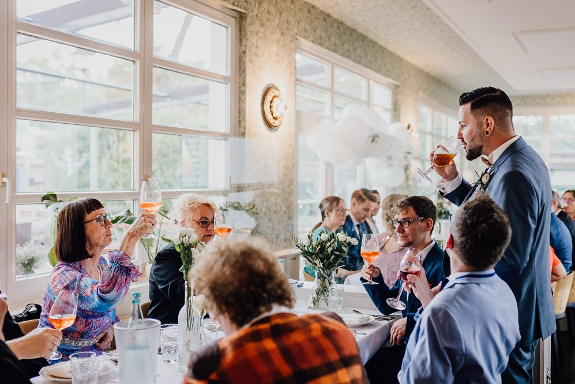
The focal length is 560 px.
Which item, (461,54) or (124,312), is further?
(461,54)

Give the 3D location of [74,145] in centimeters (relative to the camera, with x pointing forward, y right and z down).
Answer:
(356, -134, -29)

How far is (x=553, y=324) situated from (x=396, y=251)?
128 centimetres

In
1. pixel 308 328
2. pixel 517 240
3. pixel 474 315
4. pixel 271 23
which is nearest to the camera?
pixel 308 328

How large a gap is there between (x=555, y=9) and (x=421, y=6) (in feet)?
4.44

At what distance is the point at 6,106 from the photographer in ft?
10.1

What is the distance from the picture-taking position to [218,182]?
4.87 meters

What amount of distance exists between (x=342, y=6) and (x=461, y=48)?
8.05 feet

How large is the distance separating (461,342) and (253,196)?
11.6 ft

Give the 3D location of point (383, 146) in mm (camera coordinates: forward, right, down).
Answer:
(4707, 815, -387)

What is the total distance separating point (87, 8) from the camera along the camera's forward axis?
3.59 meters

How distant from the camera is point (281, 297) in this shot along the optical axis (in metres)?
1.28

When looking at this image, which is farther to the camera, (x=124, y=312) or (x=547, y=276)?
(x=124, y=312)

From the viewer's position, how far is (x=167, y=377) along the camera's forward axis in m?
1.86

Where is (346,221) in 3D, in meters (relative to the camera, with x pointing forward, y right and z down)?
(4.51, 0.48, 0.24)

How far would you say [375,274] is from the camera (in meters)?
2.61

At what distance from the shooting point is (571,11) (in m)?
4.77

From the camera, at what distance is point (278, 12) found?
5189mm

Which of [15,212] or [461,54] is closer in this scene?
[15,212]

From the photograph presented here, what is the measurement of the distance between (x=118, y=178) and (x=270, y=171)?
1.62 metres

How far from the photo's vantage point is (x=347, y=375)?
1.24 metres

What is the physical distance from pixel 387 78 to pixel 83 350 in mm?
6161

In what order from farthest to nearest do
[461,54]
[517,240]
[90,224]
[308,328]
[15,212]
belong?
[461,54], [15,212], [90,224], [517,240], [308,328]
